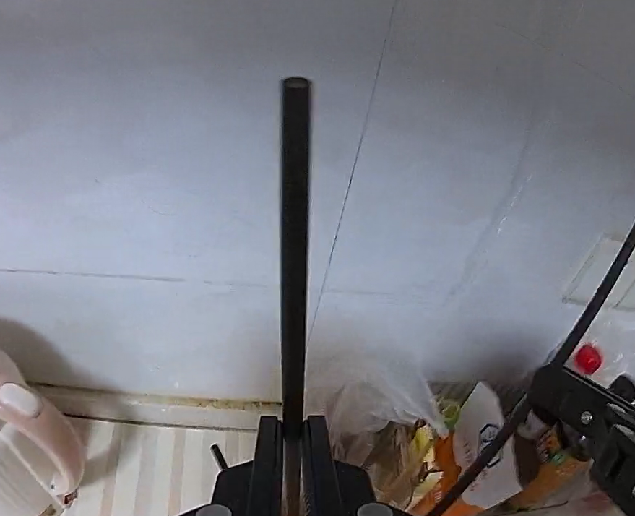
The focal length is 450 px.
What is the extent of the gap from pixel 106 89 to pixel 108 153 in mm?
49

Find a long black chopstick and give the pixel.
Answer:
(293,254)

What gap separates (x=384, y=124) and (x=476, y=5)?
0.352 feet

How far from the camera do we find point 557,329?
45.6 cm

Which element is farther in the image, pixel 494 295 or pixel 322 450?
pixel 494 295

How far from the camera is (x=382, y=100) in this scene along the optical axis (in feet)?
0.935

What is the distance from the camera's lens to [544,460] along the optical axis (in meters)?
0.395

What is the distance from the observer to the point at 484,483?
35.9 centimetres

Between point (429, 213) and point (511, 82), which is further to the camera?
point (429, 213)

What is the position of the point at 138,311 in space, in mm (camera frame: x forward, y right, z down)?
(385, -164, 46)

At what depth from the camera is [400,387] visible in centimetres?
45.4

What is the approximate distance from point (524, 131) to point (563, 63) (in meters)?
0.064

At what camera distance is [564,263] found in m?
0.391

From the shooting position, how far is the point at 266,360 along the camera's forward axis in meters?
0.442

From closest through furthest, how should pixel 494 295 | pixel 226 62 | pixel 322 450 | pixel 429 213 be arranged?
1. pixel 322 450
2. pixel 226 62
3. pixel 429 213
4. pixel 494 295

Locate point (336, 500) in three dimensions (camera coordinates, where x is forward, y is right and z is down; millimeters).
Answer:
(83, 5, 50)

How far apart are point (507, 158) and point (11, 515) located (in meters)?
0.550

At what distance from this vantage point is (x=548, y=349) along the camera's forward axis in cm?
47.9
